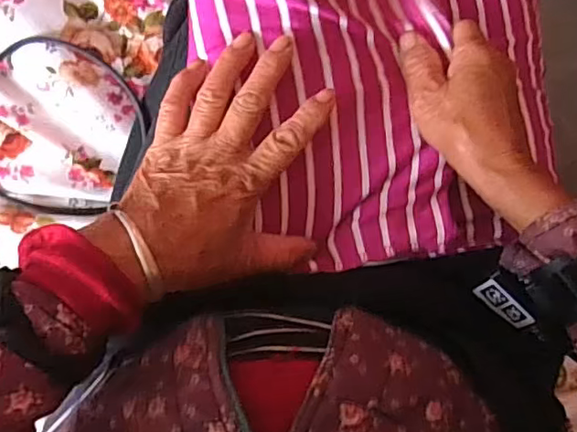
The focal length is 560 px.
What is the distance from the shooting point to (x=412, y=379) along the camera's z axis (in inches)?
12.16

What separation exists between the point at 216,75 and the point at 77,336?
16.8 cm

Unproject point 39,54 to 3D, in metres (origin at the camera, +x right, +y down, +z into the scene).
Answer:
(-0.190, -0.124, 0.433)

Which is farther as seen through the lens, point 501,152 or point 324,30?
point 324,30

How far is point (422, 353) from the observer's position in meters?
0.329

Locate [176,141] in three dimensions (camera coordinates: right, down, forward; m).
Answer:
(-0.069, -0.047, 0.351)

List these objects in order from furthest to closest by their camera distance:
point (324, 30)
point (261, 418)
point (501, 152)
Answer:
point (324, 30), point (501, 152), point (261, 418)

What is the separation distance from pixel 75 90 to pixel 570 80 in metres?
0.932

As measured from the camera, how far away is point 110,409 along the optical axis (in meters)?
0.329

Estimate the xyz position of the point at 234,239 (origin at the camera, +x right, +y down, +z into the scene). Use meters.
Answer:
(-0.032, 0.014, 0.336)

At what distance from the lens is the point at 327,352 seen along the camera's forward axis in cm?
31.2

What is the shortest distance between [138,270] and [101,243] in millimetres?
24

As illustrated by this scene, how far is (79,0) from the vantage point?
0.436 meters

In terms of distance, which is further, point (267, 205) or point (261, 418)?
point (267, 205)

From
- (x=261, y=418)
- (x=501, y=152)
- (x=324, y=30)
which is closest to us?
(x=261, y=418)

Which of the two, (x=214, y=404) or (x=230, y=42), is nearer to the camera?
(x=214, y=404)

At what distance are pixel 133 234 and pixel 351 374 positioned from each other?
0.139 metres

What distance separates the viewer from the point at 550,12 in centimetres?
98.6

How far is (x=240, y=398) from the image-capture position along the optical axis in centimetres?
29.5

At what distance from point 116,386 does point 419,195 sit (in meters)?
0.223

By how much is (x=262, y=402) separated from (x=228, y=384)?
20mm

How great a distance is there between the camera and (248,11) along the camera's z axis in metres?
0.355

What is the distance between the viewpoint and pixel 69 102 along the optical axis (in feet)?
1.463
